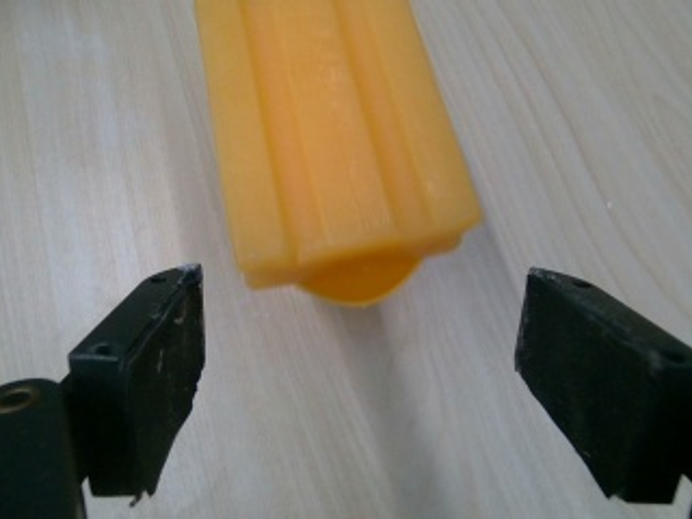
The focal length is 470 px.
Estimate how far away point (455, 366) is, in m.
0.204
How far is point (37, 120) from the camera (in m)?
0.245
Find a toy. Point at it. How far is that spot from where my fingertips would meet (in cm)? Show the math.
Where the fingertips would meet: pixel (352, 286), depth: about 11.2 cm
Toy: pixel (334, 139), depth: about 14.0 cm
Ahead = object depth - fingertip depth = 14.0 - 11.2 = 2.8 cm
Right of the fingertips: about -0.3 cm
Down from the fingertips: about -4.2 cm
Distance = sqrt(ahead^2 + right^2 + down^2) = sqrt(2.8^2 + (-0.3)^2 + (-4.2)^2) = 5.1 cm
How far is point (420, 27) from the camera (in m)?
0.259
